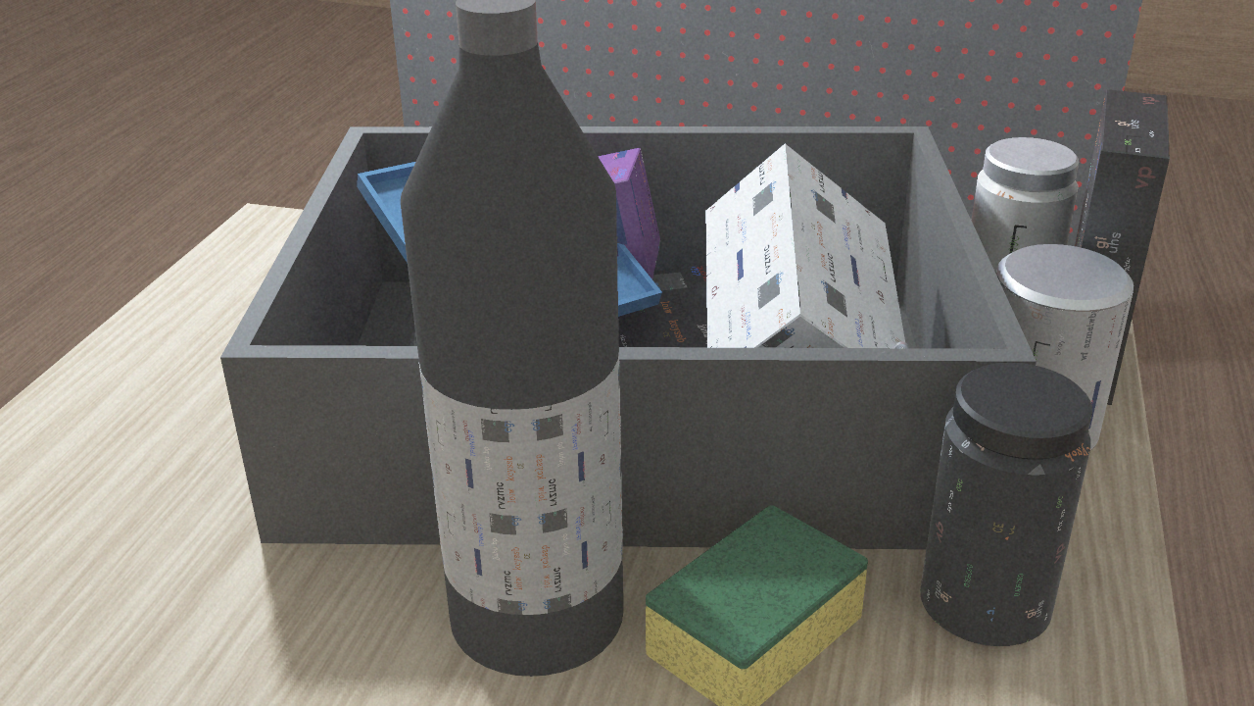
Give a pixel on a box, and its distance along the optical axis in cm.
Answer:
[797,264], 66.0 cm

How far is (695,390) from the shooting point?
62.3 centimetres

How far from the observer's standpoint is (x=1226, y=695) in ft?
5.121

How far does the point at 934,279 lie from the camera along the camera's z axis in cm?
78.7

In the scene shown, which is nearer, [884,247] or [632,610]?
[632,610]

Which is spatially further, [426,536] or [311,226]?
[311,226]

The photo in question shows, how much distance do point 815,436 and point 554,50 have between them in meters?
0.746

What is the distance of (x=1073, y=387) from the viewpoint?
57.0 centimetres

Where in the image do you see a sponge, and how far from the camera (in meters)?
(754, 608), 0.581 meters

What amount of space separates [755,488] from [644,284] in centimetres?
15.2

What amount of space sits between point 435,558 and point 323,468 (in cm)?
7.7

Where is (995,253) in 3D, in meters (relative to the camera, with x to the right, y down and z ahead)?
(0.246, -0.066, 0.834)

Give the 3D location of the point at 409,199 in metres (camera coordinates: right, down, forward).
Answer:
(-0.086, -0.061, 0.497)

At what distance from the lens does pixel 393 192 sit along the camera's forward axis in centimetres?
75.4

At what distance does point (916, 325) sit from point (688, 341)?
17.0 centimetres

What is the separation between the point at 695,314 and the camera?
0.804 metres

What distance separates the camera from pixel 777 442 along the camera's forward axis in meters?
0.638

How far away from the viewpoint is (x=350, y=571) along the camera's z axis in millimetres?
664

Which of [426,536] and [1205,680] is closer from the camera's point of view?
[426,536]
